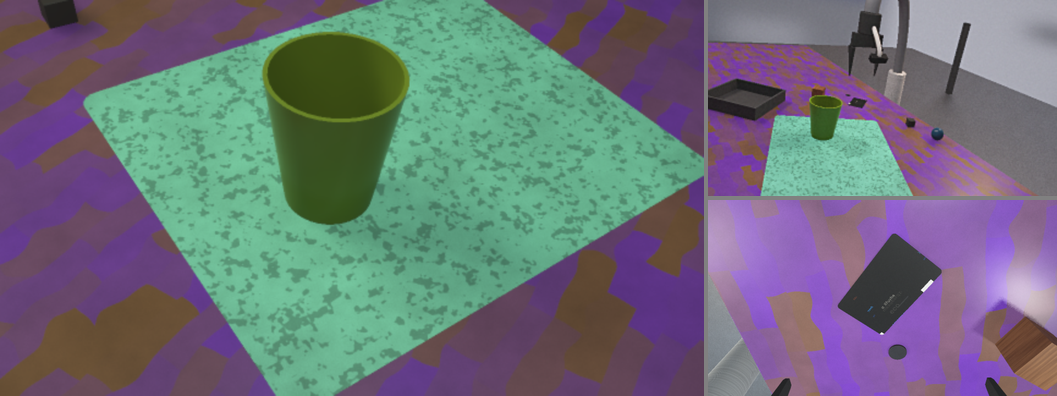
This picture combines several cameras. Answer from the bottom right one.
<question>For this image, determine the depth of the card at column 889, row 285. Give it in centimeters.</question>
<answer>20.0 centimetres.</answer>
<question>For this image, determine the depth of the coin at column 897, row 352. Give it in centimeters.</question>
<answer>23.4 centimetres.</answer>
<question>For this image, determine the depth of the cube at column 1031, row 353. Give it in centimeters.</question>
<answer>19.0 centimetres.</answer>
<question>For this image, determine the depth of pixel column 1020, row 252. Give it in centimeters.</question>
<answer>18.6 centimetres.</answer>
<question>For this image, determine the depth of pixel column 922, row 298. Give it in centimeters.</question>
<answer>20.7 centimetres.</answer>
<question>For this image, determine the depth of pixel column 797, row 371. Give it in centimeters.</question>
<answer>25.1 centimetres.</answer>
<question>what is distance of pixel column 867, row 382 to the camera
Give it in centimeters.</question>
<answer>25.8 centimetres.</answer>
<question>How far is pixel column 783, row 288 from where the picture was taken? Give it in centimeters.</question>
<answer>20.5 centimetres.</answer>
